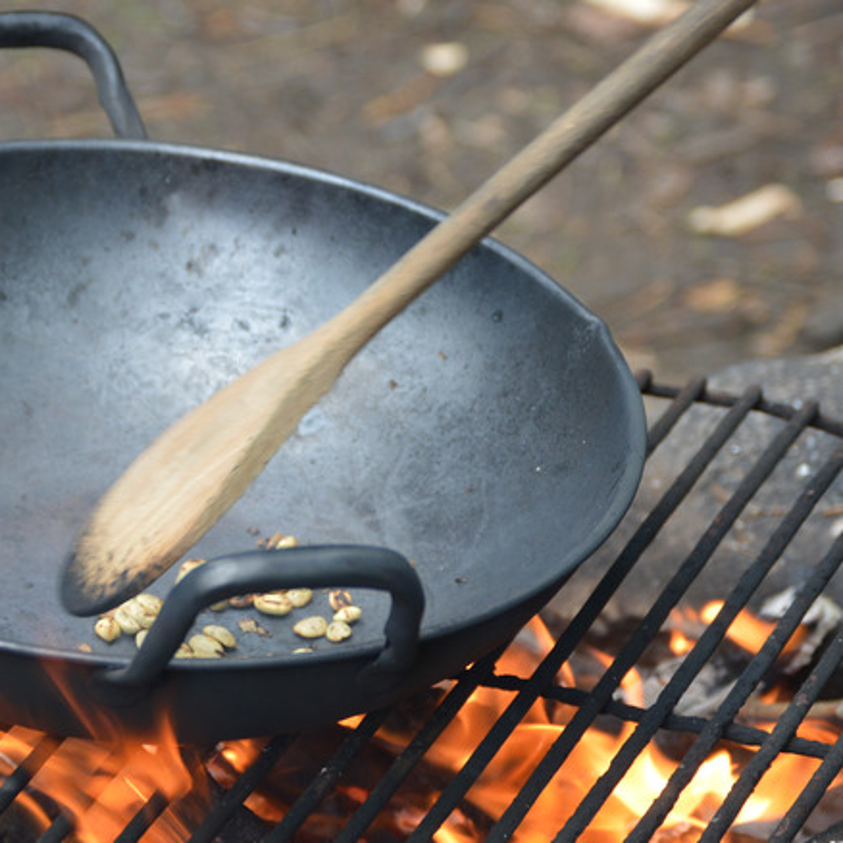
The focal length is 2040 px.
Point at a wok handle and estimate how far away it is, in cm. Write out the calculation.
Position in the image: (283, 576)
Edge pixels: (102, 676), (418, 580)
Size in the image = sqrt((418 - 102)^2 + (676 - 580)^2) = 330 px
Physical size: about 9.8 cm
Distance = focal length * physical size / size in the image = 2040 * 9.8 / 330 = 60.6 cm
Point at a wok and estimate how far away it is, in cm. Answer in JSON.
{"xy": [64, 360], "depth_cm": 88.4}
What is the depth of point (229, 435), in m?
0.733
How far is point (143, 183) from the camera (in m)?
0.870
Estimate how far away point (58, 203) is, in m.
0.870
